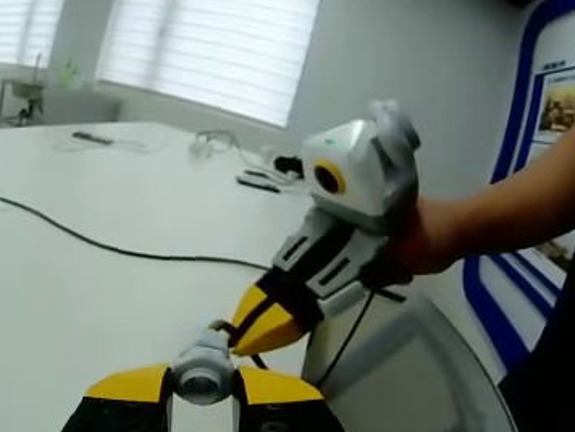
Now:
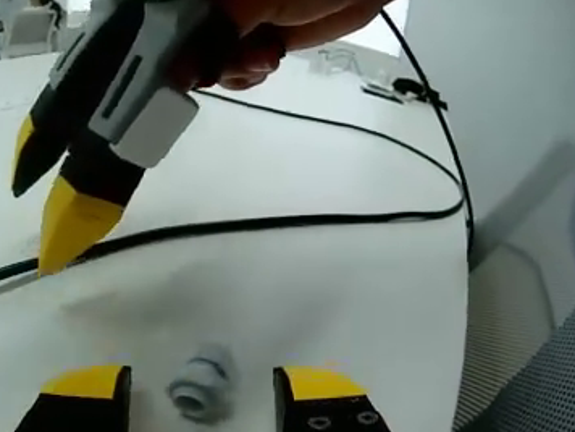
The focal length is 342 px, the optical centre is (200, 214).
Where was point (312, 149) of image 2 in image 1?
[153, 313]
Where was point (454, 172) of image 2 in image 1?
hidden
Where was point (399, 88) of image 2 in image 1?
[280, 167]
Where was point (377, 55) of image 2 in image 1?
[260, 128]
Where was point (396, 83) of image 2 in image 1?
[277, 161]
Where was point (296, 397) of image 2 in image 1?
on the gripper
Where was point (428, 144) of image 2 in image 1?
hidden
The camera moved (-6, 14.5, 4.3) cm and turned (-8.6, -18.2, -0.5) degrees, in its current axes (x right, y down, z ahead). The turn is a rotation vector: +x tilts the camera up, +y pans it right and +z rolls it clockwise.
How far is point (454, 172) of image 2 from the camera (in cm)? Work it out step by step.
Match in image 1: hidden, so can't triangulate
Estimated depth: about 45.1 cm
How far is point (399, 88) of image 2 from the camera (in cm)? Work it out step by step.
Match in image 1: (280, 167)
Lens distortion: too large to triangulate
Estimated depth: about 140.9 cm
